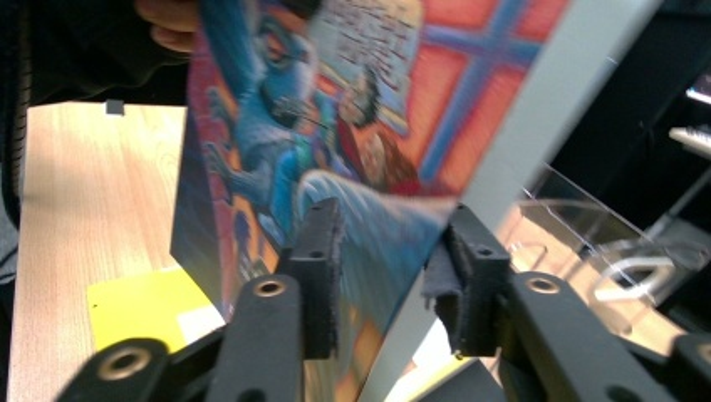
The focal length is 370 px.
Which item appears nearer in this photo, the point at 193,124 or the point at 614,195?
the point at 193,124

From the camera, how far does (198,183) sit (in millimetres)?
199

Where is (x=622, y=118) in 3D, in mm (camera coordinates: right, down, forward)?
(1139, -352, 1536)

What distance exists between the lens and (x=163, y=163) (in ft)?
1.390

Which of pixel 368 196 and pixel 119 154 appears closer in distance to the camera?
pixel 368 196

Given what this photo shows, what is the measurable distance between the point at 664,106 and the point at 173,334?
1.779 meters

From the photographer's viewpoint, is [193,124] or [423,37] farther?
[193,124]

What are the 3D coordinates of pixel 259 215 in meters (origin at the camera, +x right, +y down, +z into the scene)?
(-0.044, 0.007, 0.169)

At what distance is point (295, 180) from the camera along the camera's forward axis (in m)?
0.150

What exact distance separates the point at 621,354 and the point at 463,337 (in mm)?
30

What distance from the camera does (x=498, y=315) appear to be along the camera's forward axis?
73 mm

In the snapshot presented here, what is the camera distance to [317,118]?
0.140m

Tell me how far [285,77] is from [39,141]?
0.399 metres

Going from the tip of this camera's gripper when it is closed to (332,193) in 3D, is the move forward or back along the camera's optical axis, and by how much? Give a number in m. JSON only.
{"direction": "forward", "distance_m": 0.026}

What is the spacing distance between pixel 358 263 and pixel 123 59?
21.6 centimetres

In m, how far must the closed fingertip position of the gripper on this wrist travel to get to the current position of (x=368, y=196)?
0.017

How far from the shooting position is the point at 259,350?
0.053m

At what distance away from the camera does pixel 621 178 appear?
5.027 feet

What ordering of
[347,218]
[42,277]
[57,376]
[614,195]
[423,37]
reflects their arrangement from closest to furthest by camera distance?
[423,37], [347,218], [57,376], [42,277], [614,195]

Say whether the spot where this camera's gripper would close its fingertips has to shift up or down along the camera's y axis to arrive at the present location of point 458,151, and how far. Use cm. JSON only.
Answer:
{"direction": "up", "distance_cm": 2.1}

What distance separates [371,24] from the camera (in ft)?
0.395

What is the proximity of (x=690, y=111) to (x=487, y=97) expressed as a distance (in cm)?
188.3

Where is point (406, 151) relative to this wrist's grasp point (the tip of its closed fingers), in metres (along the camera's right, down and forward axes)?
(0.008, -0.022, 0.004)

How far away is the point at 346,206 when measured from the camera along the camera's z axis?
0.133m

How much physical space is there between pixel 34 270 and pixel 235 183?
209mm

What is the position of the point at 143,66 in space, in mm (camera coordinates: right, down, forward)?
(-143, -91, 245)

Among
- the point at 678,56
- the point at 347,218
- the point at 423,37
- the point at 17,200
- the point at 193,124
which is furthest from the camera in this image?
the point at 678,56
